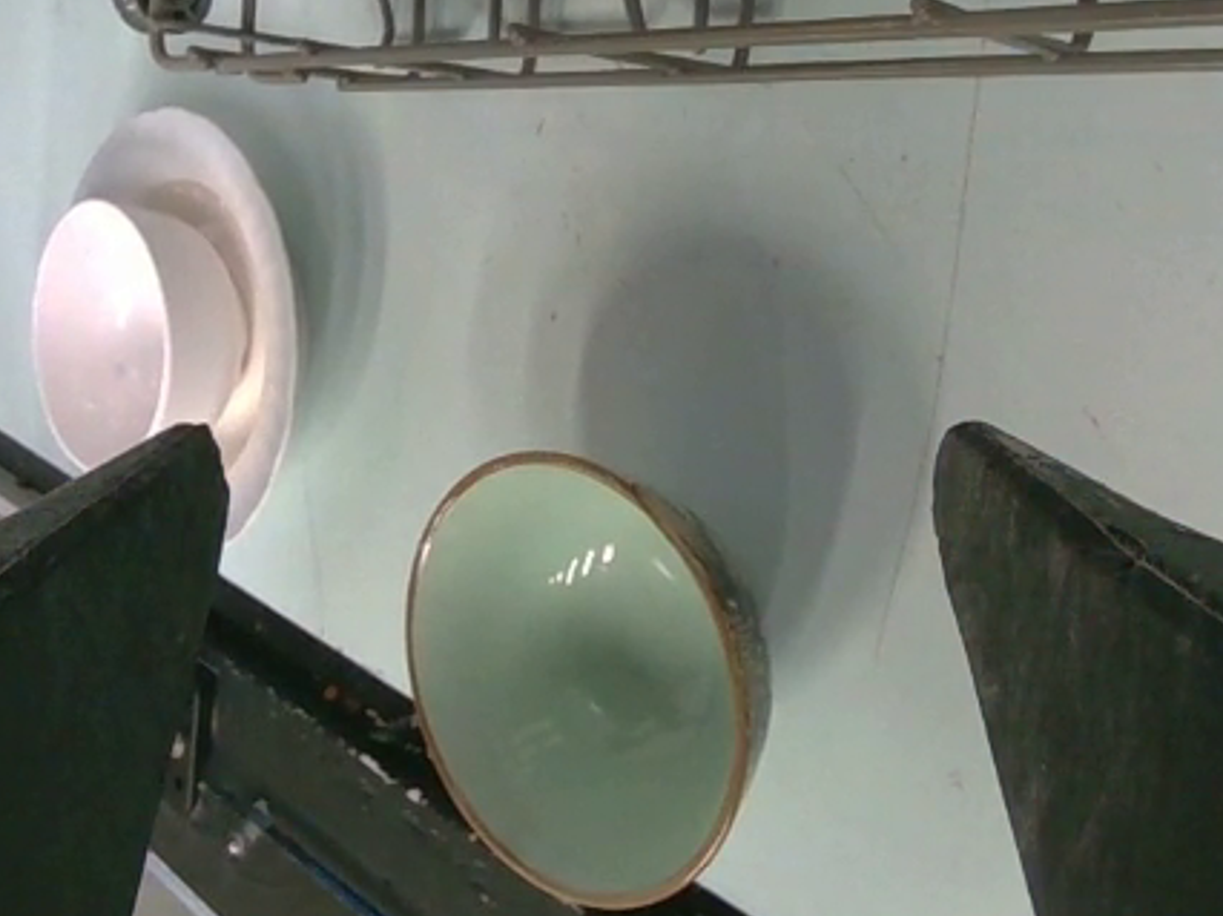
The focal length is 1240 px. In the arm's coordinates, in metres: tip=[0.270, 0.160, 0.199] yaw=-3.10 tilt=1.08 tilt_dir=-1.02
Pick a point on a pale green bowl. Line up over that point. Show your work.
Pale green bowl: pixel (589, 673)
Where the gripper would land: (1131, 363)
Gap right in the image: about -0.155 m
Gap up in the image: about -0.099 m
Image right, in the arm's axes = (cos(yaw), sin(yaw)) = (cos(-3.10), sin(-3.10)) = (-0.999, -0.042)
Image up, in the arm's axes = (-sin(yaw), cos(yaw)) = (0.042, -0.999)
Move = gap right * image right + gap up * image up = -0.155 * (-0.999, -0.042) + (-0.099) * (0.042, -0.999) = (0.151, 0.105) m
New position = tip + move = (0.270, 0.160) + (0.151, 0.105) = (0.421, 0.265) m
Distance to move = sqrt(0.151^2 + 0.105^2) = 0.184 m
Lined up to begin with (within 0.02 m)? 0.184 >= 0.02, so no
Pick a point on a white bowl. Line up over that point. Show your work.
White bowl: pixel (116, 285)
Where the gripper would land: (1131, 363)
Gap right in the image: about -0.395 m
Gap up in the image: about 0.022 m
Image right, in the arm's axes = (cos(yaw), sin(yaw)) = (cos(-3.10), sin(-3.10)) = (-0.999, -0.042)
Image up, in the arm's axes = (-sin(yaw), cos(yaw)) = (0.042, -0.999)
Move = gap right * image right + gap up * image up = -0.395 * (-0.999, -0.042) + 0.022 * (0.042, -0.999) = (0.396, -0.005) m
New position = tip + move = (0.270, 0.160) + (0.396, -0.005) = (0.666, 0.155) m
Distance to move = sqrt(0.396^2 + (-0.005)^2) = 0.396 m
Lined up to begin with (within 0.02 m)? 0.396 >= 0.02, so no
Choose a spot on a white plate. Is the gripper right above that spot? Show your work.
White plate: pixel (167, 165)
Where the gripper would land: (1131, 363)
Gap right in the image: about -0.369 m
Gap up in the image: about 0.072 m
Image right, in the arm's axes = (cos(yaw), sin(yaw)) = (cos(-3.10), sin(-3.10)) = (-0.999, -0.042)
Image up, in the arm's axes = (-sin(yaw), cos(yaw)) = (0.042, -0.999)
Move = gap right * image right + gap up * image up = -0.369 * (-0.999, -0.042) + 0.072 * (0.042, -0.999) = (0.372, -0.056) m
New position = tip + move = (0.270, 0.160) + (0.372, -0.056) = (0.642, 0.104) m
Distance to move = sqrt(0.372^2 + (-0.056)^2) = 0.376 m
Lined up (within 0.02 m)? 0.376 >= 0.02, so no
